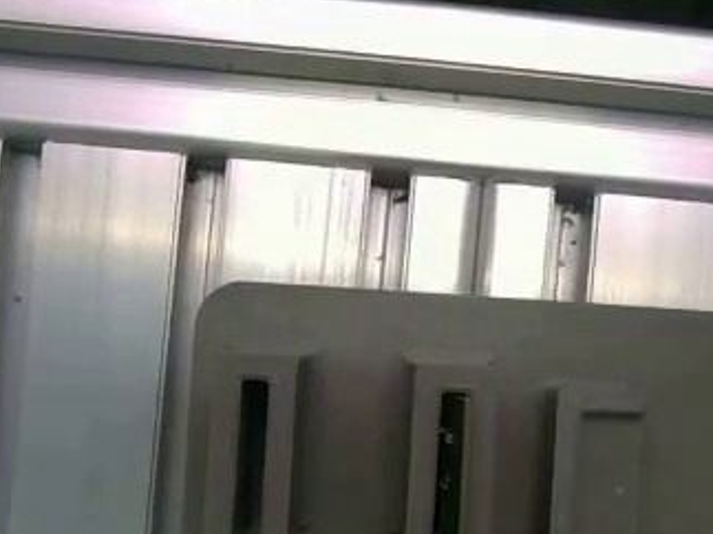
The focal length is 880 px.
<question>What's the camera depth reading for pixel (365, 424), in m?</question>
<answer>0.177m</answer>
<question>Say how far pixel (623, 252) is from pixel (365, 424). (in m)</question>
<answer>0.067m</answer>
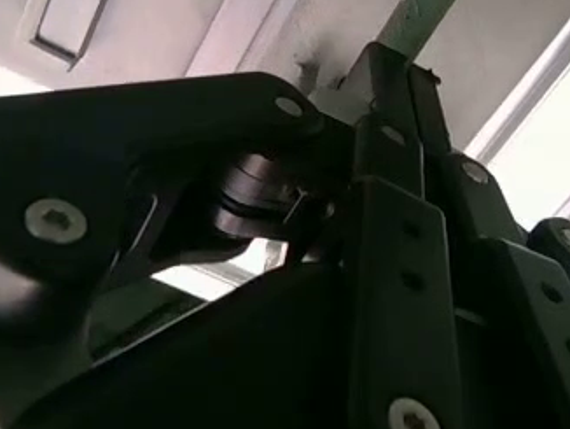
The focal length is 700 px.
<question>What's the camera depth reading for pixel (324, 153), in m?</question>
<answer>0.118m</answer>
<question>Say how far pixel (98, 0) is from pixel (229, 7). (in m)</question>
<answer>0.037m</answer>
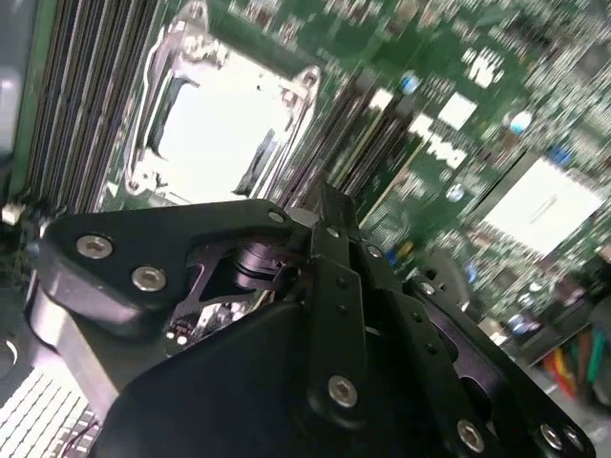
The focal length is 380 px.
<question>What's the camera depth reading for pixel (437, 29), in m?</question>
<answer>0.159m</answer>
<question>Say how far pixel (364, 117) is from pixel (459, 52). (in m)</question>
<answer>0.049m</answer>
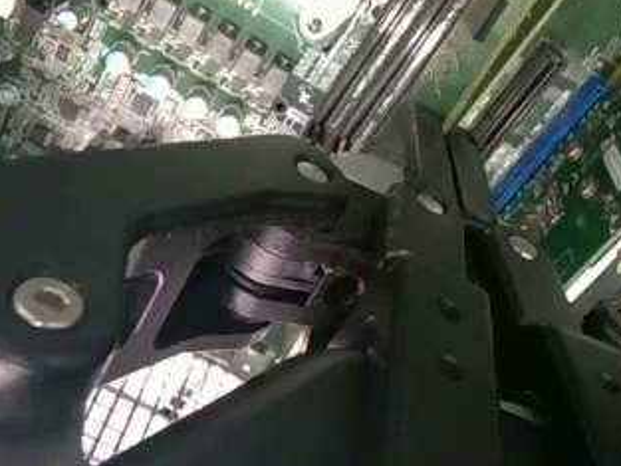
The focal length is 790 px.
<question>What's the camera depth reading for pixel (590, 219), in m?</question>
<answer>0.213m</answer>
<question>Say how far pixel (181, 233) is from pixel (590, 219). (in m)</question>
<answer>0.148m</answer>
